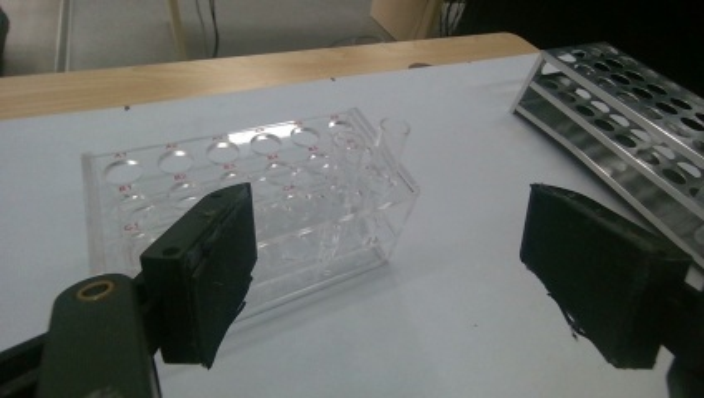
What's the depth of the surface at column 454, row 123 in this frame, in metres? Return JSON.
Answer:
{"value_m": 0.373}
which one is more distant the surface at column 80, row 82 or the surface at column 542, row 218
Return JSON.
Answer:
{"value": "surface at column 80, row 82"}
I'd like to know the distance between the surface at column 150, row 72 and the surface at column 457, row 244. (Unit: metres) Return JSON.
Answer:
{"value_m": 0.359}
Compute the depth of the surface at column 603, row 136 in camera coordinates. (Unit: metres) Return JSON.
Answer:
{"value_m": 0.323}
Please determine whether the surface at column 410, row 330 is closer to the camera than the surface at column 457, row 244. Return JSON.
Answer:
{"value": true}
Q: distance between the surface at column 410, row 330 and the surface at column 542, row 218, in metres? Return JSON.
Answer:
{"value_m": 0.148}
